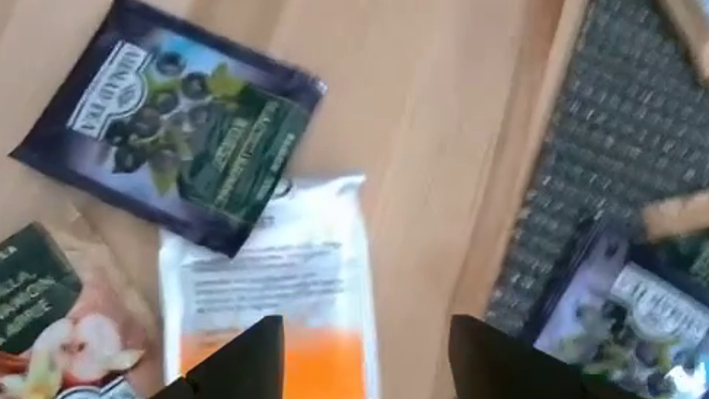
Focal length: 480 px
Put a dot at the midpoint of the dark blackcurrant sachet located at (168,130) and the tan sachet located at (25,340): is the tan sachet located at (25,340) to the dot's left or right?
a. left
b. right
a
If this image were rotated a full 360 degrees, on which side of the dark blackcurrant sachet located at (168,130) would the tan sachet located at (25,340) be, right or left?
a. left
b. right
a
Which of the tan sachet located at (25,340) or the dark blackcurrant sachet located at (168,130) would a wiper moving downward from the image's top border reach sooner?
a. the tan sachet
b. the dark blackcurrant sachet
b
